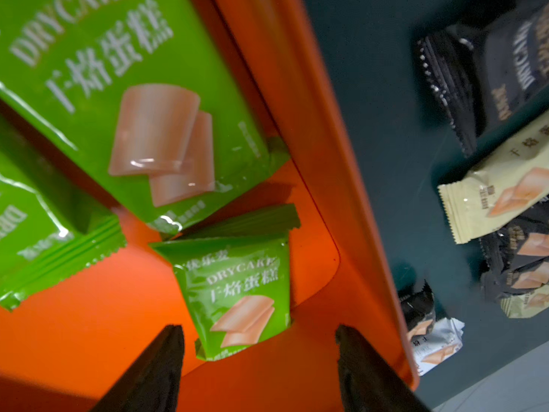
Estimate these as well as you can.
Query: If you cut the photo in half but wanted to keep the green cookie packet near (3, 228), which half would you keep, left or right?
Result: Left.
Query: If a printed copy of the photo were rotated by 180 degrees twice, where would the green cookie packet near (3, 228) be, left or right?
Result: Left.
